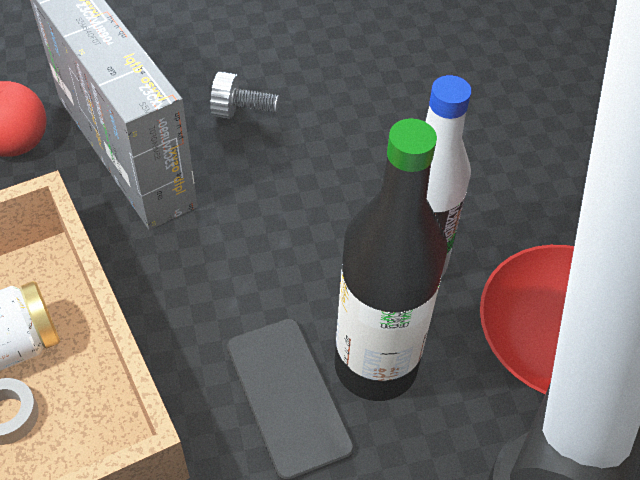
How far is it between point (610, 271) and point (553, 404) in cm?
16.5

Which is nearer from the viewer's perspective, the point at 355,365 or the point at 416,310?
the point at 416,310

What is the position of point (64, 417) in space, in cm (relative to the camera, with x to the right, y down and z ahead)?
(-21.9, 15.2, 75.9)

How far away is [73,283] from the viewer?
2.752 feet

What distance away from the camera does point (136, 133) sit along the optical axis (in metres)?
0.772

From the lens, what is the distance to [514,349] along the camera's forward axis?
0.805 metres

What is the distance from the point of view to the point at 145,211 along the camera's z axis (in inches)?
33.69

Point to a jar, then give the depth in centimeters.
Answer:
[24,324], 74.6 centimeters

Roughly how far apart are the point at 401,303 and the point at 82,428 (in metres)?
0.304

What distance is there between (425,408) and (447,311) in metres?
0.103

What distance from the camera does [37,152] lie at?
937 millimetres

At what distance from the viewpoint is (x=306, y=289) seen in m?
0.845

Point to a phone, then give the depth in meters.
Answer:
(289, 400), 0.768 meters

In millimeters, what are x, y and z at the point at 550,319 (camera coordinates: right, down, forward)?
(215, 74, 828)

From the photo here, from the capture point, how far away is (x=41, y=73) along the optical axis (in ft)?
3.301

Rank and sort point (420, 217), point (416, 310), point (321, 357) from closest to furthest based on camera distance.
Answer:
point (420, 217), point (416, 310), point (321, 357)

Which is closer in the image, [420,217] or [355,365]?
[420,217]

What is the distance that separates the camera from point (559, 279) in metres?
0.844

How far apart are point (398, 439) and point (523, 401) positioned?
0.118 m
